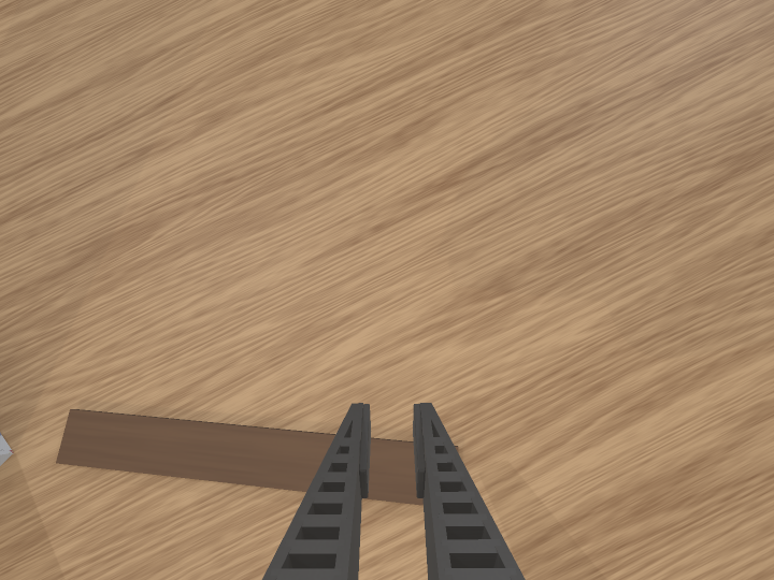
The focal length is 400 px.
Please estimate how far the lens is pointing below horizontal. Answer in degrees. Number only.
74
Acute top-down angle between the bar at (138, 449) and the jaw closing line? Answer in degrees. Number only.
5
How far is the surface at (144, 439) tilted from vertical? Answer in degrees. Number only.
90
